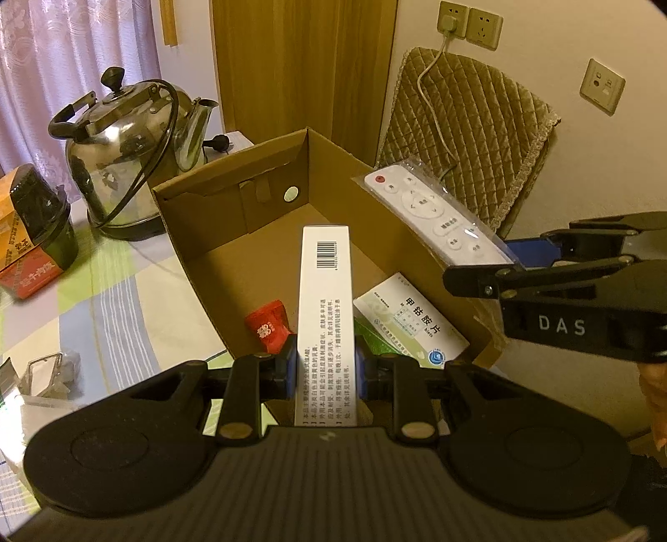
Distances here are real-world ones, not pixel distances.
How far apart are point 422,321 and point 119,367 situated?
352 millimetres

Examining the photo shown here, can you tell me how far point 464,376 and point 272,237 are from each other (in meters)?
0.37

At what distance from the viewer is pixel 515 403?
0.202ft

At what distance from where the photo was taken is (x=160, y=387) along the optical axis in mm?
78

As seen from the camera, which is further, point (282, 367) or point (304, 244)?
point (304, 244)

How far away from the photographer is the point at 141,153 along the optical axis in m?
0.34

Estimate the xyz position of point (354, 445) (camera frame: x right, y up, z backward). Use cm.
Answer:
(0.6, -3.7, -5.6)

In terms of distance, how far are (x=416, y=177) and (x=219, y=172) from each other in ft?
0.74

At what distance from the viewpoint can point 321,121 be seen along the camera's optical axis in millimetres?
765

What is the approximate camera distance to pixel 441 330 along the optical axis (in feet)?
1.02

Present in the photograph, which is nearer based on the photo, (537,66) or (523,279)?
(523,279)

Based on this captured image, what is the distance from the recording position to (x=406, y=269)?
1.155 ft

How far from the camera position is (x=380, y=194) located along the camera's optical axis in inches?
8.17

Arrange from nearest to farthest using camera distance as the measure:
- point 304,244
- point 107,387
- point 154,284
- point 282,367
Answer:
point 282,367 < point 304,244 < point 107,387 < point 154,284

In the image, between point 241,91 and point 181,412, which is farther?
point 241,91

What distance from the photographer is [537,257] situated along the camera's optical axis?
16.0cm

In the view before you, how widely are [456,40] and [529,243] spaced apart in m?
0.68

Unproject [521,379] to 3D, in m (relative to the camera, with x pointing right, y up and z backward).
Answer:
(0.653, -0.381, -0.846)

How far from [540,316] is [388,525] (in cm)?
9.1

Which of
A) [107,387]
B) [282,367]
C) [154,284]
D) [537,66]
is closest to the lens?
[282,367]

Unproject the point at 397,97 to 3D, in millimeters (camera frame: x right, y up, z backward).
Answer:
(183, 444, -720)

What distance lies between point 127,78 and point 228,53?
2.863ft

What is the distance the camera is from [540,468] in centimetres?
4.0
